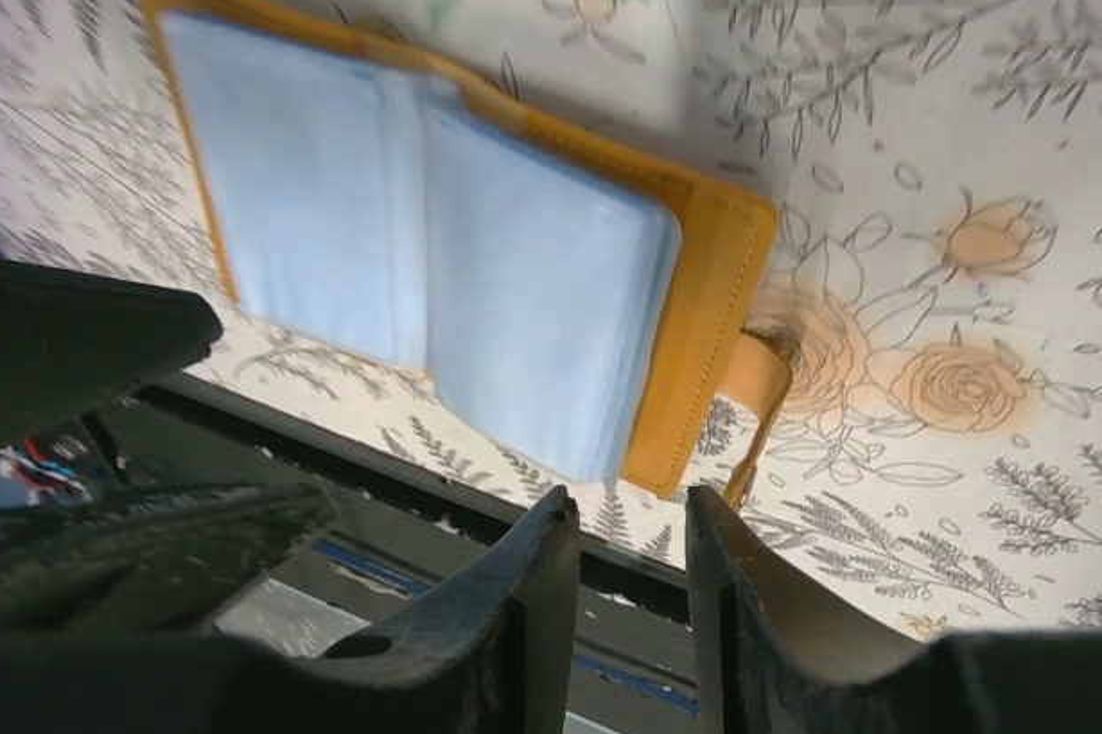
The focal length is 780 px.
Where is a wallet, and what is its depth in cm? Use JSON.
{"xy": [519, 261], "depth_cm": 17.9}
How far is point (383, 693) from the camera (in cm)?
4.3
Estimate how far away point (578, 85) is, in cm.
16.3
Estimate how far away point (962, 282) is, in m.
0.161
